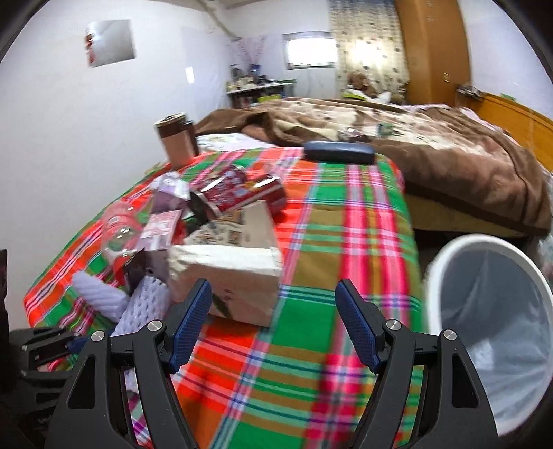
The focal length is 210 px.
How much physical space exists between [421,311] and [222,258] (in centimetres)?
16.6

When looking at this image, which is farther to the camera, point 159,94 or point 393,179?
point 159,94

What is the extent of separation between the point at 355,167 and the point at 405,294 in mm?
260

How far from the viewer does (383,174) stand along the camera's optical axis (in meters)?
0.320

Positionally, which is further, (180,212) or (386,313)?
(180,212)

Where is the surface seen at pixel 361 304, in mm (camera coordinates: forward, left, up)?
(86, -41, -34)

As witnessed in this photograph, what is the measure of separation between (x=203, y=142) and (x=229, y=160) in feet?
1.309

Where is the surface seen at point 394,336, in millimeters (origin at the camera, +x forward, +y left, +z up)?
(64, -48, -42)

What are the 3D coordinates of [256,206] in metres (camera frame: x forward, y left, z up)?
(0.193, 0.013, 0.020)

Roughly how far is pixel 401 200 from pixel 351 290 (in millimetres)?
238

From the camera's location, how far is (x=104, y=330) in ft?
0.479

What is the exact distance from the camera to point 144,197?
36.8 cm

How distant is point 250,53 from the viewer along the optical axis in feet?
6.710

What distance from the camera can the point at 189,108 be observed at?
1615mm

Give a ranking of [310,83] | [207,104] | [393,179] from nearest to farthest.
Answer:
[393,179], [207,104], [310,83]

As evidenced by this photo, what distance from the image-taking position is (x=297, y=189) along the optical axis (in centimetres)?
31.0

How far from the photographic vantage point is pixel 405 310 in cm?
13.7

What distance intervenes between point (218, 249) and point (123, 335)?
96mm

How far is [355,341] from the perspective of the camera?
8.1 centimetres

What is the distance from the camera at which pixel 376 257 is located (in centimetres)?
18.6

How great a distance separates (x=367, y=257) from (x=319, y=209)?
9.4 centimetres

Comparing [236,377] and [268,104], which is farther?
[268,104]

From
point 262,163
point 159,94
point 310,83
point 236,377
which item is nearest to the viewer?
point 236,377
